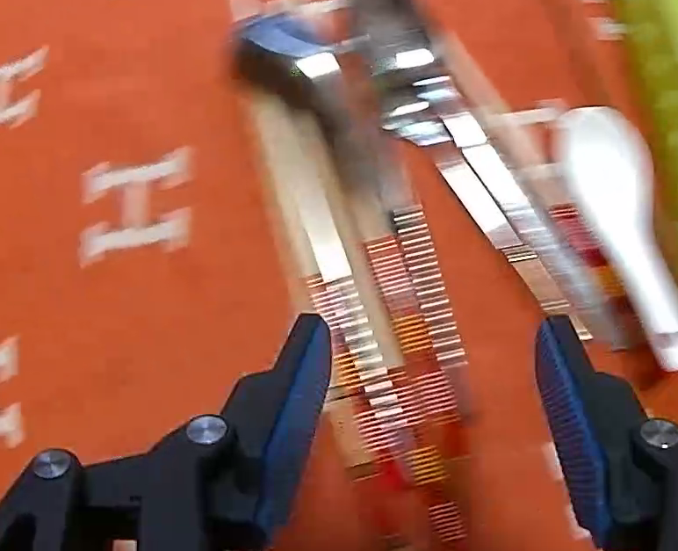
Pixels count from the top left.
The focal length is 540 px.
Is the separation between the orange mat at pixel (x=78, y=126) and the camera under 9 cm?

No.

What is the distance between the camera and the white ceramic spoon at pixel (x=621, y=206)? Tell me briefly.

The distance from the camera to the white ceramic spoon at pixel (x=621, y=206) is 20.7 cm.

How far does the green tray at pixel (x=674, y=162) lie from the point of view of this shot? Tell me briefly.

The estimated depth of the green tray at pixel (x=674, y=162) from the camera is 21.0 cm.

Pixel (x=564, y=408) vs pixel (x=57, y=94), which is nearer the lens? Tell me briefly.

Checking pixel (x=564, y=408) against pixel (x=57, y=94), the one with less depth is pixel (x=564, y=408).

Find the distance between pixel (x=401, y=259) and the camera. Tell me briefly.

Pixel (x=401, y=259) lies at roughly 21.0 cm from the camera.

